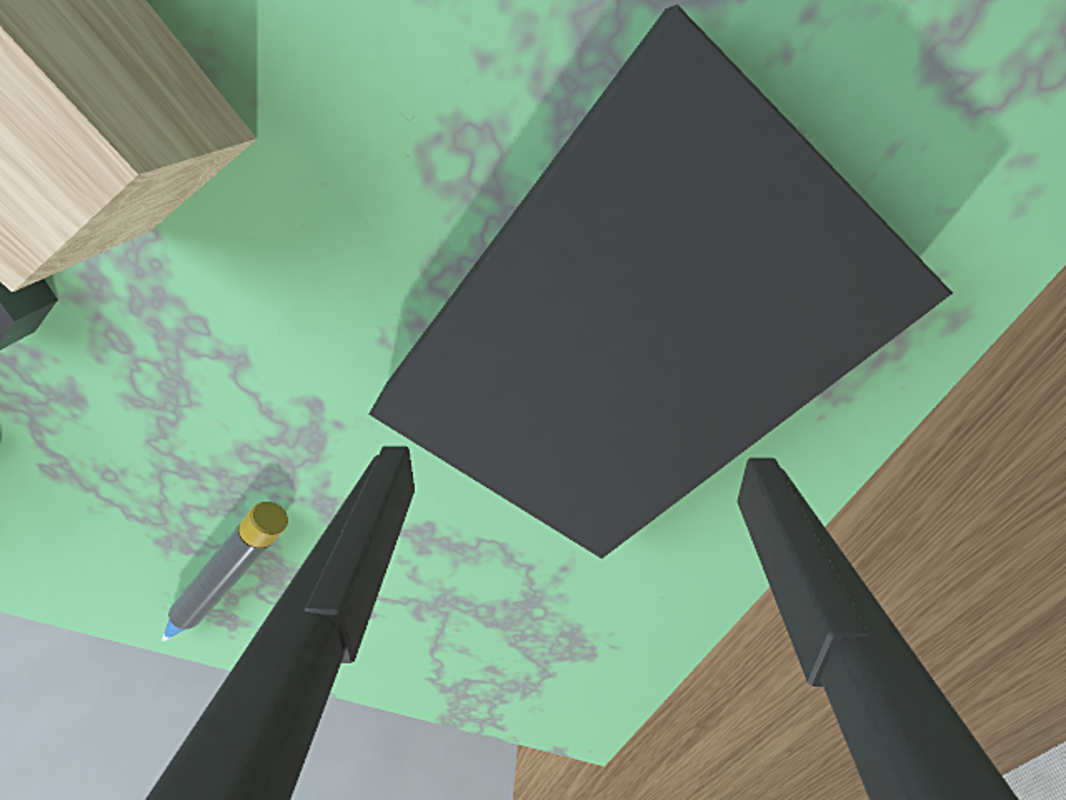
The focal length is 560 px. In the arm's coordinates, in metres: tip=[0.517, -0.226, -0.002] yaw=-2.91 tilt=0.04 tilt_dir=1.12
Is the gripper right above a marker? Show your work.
Marker: pixel (227, 567)
Spot straight below the gripper: (577, 321)
Offset right in the image ≈ -0.164 m
Offset up in the image ≈ -0.139 m
Image right, in the arm's axes = (cos(yaw), sin(yaw)) = (cos(-2.91), sin(-2.91)) = (-0.973, -0.230)
Image up, in the arm's axes = (-sin(yaw), cos(yaw)) = (0.230, -0.973)
Move = offset right * image right + offset up * image up = -0.164 * (-0.973, -0.230) + (-0.139) * (0.230, -0.973) = (0.128, 0.173) m
Goal = tip + move = (0.517, -0.226) + (0.128, 0.173) = (0.645, -0.053) m
Length of the move = sqrt(0.128^2 + 0.173^2) = 0.215 m
Lined up (within 0.02 m)? 0.215 >= 0.02, so no
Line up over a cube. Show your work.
Cube: pixel (99, 130)
Spot straight below the gripper: (577, 321)
Offset right in the image ≈ -0.111 m
Offset up in the image ≈ 0.059 m
Image right, in the arm's axes = (cos(yaw), sin(yaw)) = (cos(-2.91), sin(-2.91)) = (-0.973, -0.230)
Image up, in the arm's axes = (-sin(yaw), cos(yaw)) = (0.230, -0.973)
Move = offset right * image right + offset up * image up = -0.111 * (-0.973, -0.230) + 0.059 * (0.230, -0.973) = (0.122, -0.032) m
Goal = tip + move = (0.517, -0.226) + (0.122, -0.032) = (0.639, -0.258) m
Length of the move = sqrt(0.122^2 + (-0.032)^2) = 0.126 m
Lined up before moving (within 0.02 m)? 0.126 >= 0.02, so no
